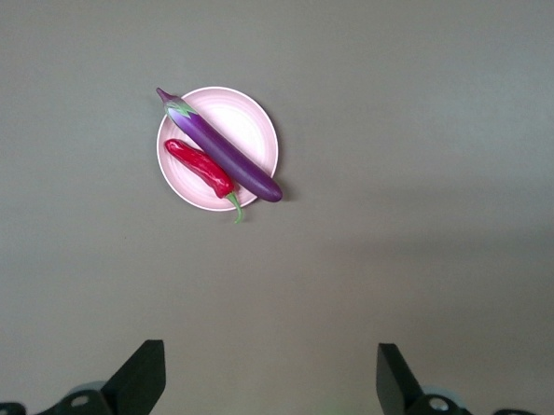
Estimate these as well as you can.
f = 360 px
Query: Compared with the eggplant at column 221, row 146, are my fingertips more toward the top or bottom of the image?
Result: bottom
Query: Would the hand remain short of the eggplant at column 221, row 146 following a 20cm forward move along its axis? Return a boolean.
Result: true
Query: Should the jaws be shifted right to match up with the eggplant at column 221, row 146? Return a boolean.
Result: false
